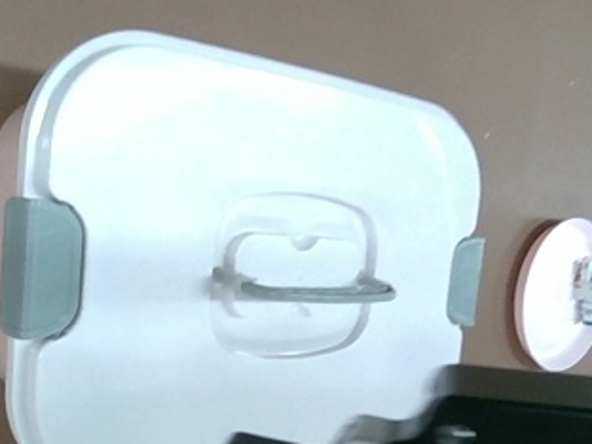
Seen from the camera, the surface at x=272, y=338 lies at a depth of 17.0 inches.
The estimated depth of the surface at x=154, y=306 from the camera is 15.0 inches.
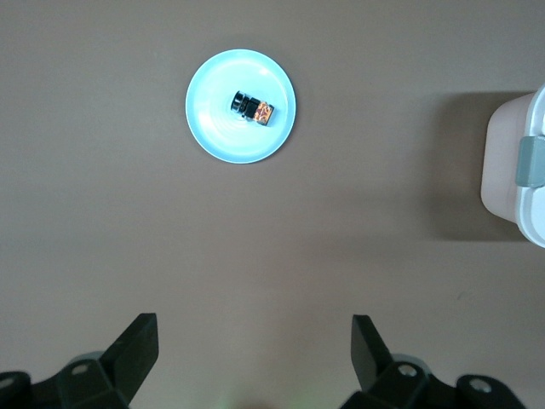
Seen from the camera, the surface at x=290, y=182 lies at a depth of 23.1 inches.
The estimated depth of the surface at x=345, y=20 from the camera is 21.2 inches.
